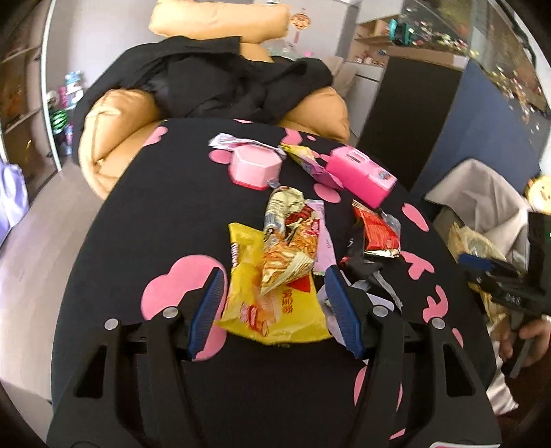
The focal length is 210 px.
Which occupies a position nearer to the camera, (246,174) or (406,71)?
(246,174)

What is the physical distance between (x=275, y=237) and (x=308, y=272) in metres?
0.035

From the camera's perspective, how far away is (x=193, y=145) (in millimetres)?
308

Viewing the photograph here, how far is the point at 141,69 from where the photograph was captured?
34.1 centimetres

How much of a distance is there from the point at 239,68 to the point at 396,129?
562 millimetres

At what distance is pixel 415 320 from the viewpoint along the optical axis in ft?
0.568

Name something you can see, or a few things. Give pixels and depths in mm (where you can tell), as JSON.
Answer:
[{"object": "pale pink container", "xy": [255, 167], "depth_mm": 252}, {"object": "pink box", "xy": [362, 176], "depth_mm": 300}, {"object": "yellow snack bag", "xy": [272, 310], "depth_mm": 141}, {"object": "blue partition", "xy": [482, 114]}, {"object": "beige cloth", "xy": [482, 193]}, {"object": "red wrapper", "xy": [377, 231], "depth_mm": 233}]

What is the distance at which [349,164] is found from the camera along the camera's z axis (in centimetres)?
30.8

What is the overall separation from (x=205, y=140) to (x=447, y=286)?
452mm

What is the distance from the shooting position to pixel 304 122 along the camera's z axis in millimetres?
542

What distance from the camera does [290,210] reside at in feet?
0.669

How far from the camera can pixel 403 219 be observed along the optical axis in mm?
315

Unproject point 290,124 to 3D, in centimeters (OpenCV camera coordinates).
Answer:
(5.1, -27.1, 56.0)

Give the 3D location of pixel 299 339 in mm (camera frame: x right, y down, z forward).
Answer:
(17, 74, 117)

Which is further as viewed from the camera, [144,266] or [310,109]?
[310,109]

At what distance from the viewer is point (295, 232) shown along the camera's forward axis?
0.171 metres

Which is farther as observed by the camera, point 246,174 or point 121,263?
point 246,174

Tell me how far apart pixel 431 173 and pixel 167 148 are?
0.653 metres
